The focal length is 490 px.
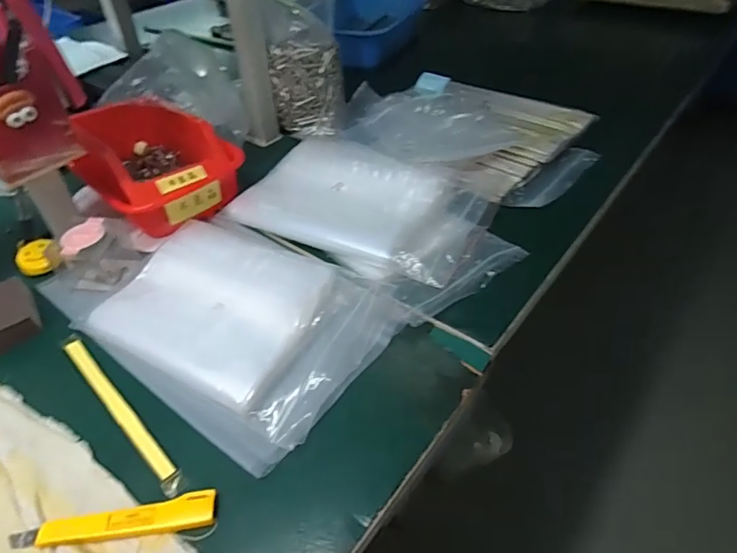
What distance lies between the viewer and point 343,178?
1.839ft

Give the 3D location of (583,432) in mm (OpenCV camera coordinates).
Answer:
(386, 282, 900)

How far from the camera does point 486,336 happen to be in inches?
17.02

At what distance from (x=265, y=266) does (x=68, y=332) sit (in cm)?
19.2

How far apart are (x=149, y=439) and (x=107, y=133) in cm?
42.6

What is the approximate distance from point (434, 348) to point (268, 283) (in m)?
0.160

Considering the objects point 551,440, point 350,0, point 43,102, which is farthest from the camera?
point 350,0

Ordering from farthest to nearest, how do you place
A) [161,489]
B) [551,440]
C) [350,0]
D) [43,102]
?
1. [350,0]
2. [551,440]
3. [43,102]
4. [161,489]

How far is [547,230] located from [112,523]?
0.468 metres

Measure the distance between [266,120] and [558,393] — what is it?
2.390 feet

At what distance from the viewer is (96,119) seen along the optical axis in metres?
0.599

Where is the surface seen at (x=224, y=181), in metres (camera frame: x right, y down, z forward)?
(-0.166, -0.109, 0.559)

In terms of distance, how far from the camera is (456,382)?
40.5 centimetres

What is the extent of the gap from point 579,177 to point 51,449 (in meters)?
0.611

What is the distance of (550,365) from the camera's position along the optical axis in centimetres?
100.3

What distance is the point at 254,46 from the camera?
0.632 m

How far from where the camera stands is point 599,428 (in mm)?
901

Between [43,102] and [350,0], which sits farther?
[350,0]

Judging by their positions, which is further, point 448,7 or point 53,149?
point 448,7

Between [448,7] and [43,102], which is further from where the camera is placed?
[448,7]

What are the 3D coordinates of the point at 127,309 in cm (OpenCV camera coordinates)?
(-22.4, 3.0, 44.9)

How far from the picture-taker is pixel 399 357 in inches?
16.56

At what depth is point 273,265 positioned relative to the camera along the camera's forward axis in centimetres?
46.3
